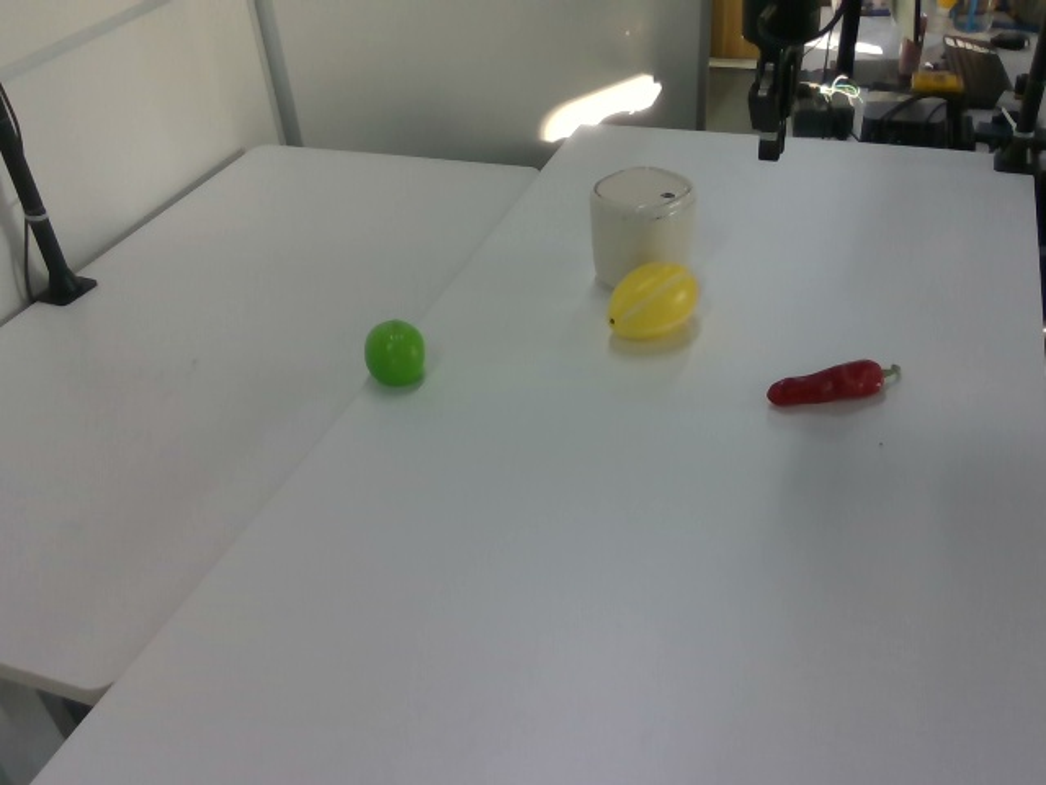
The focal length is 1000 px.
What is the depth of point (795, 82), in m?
1.015
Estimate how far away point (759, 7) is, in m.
0.939
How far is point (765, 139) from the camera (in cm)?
103.3
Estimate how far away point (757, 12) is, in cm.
94.3
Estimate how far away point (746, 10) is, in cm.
95.7
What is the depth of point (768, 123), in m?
1.003
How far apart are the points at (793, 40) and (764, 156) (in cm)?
13.1
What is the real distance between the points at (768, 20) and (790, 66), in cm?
5.7
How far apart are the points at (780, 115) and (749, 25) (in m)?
0.099
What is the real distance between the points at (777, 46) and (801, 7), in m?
0.040
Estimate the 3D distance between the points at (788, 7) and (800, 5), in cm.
1.1
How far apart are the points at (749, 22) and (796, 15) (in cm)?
4.5
